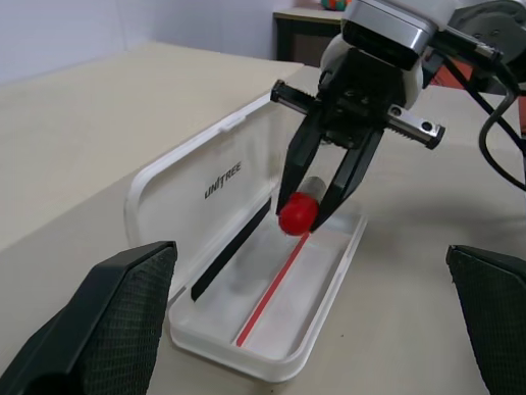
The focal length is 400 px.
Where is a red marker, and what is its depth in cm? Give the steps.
Location: (299, 214)
Edge pixels: (290, 198), (317, 214)
Apparent size = √((317 − 290)² + (214 − 198)²) = 31 px
Actual size ≈ 1.9 cm
Depth = focal length × actual size / apparent size = 400 × 1.9 / 31 = 24.5 cm
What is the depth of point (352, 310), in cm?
26.5
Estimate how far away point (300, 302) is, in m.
0.267
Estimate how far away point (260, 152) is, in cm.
32.9
